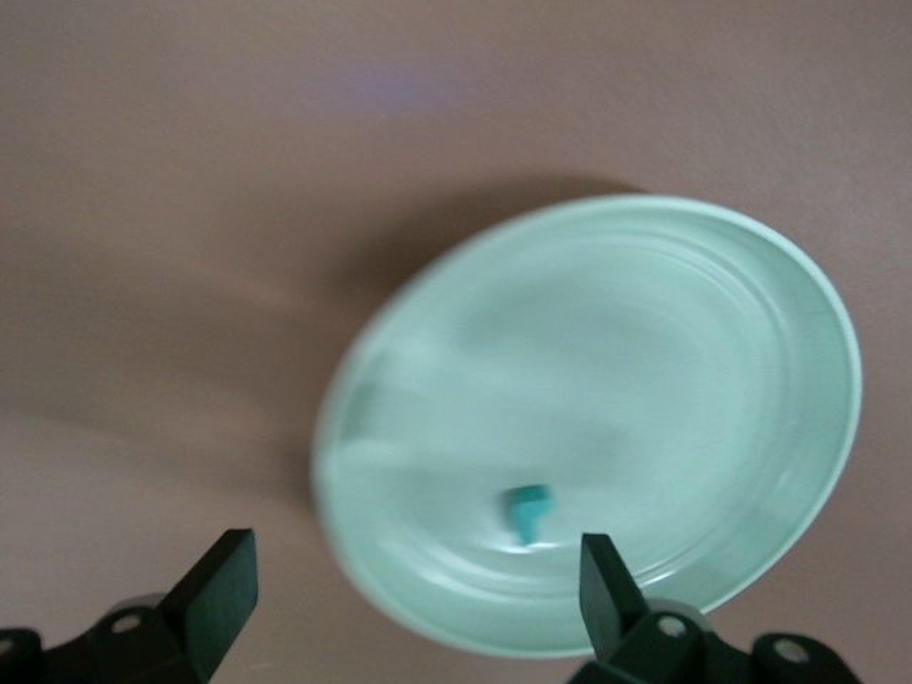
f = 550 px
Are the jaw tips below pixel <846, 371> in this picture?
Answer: Yes.
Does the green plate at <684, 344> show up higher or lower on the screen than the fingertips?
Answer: In the image, the green plate at <684, 344> appears higher than the fingertips.
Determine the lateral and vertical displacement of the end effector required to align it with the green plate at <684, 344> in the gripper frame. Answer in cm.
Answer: In the gripper's frame, pointing the fingers straight at the green plate at <684, 344> calls for a shift of 9.4 cm right and 5.5 cm up.
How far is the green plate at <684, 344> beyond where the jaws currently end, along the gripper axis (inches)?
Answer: Still 1.8 in.
